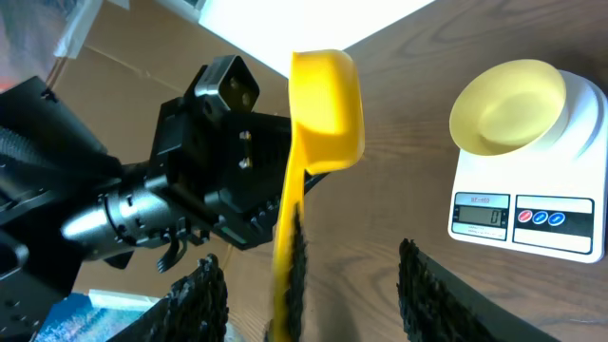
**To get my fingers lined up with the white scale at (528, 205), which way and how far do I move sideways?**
Right 253 mm

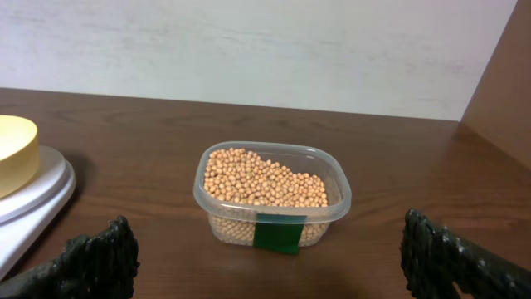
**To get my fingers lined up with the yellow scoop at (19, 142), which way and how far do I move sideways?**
Left 255 mm

